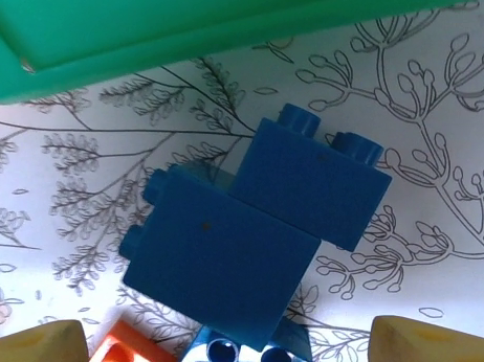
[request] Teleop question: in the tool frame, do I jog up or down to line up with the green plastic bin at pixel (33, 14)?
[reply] Up.
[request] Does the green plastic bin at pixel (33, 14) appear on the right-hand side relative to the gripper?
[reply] No
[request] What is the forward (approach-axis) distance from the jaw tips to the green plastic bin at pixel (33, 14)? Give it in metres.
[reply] Roughly 0.019 metres.
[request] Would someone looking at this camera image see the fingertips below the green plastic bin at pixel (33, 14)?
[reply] Yes.
